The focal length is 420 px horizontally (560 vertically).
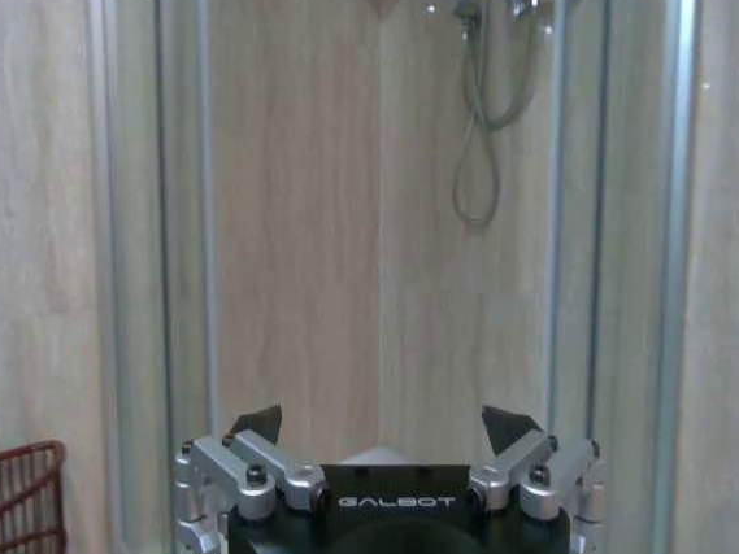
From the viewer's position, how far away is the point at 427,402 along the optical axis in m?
1.322

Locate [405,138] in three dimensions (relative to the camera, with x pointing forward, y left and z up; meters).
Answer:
(1.376, -0.116, 0.338)

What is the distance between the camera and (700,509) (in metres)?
0.854

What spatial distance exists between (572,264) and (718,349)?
29.6 cm

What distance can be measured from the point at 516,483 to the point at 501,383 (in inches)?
41.74

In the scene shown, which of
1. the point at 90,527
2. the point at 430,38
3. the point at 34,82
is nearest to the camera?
the point at 34,82

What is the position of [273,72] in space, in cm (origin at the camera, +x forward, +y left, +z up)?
(120.4, 27.6, 44.0)

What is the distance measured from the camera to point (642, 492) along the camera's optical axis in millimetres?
917

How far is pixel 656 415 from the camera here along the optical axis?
2.933 feet

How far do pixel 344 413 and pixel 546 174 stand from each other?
32.73 inches

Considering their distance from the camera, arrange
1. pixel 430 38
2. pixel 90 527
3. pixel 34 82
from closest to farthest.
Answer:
1. pixel 34 82
2. pixel 90 527
3. pixel 430 38

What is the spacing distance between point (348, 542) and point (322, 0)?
137.5cm

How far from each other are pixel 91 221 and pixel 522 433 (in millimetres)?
1019

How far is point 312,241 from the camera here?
132.2 centimetres

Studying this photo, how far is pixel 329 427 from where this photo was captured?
1.390 metres

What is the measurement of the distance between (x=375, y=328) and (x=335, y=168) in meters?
0.434

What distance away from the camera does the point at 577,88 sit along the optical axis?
3.333 feet

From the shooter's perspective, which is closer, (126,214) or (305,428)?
(126,214)

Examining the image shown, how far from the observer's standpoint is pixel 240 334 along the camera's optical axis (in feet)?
3.859

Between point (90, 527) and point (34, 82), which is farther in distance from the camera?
point (90, 527)

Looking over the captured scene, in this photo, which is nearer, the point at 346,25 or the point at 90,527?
the point at 90,527

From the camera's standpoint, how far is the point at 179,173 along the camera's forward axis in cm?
65.8

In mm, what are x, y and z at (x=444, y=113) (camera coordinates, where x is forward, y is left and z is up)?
(1272, -224, 367)
